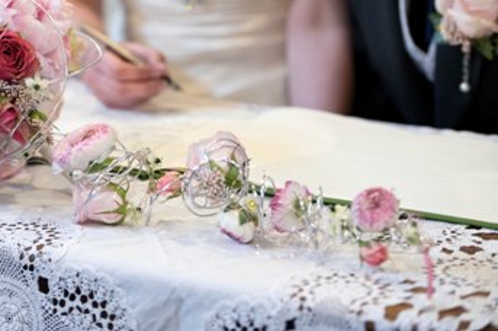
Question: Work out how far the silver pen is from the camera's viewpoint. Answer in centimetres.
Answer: 154

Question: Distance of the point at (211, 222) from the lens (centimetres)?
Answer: 117

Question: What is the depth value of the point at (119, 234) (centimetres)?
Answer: 116

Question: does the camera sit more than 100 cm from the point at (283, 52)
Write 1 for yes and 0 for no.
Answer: 1

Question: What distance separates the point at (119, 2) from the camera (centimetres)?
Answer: 182

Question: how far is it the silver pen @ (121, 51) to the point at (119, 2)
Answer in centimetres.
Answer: 30

